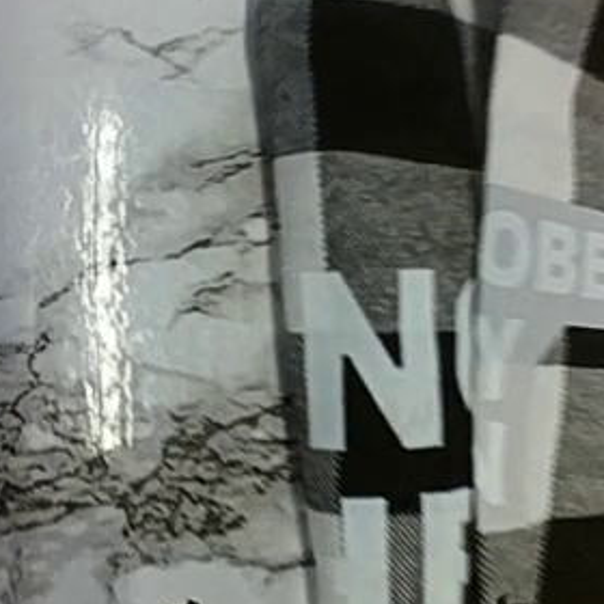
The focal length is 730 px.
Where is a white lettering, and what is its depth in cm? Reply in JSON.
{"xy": [404, 389], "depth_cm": 13.7}
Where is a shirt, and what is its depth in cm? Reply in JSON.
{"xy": [542, 46], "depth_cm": 15.3}
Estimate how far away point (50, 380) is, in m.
0.128
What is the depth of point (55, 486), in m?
0.127
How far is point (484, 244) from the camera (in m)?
0.147
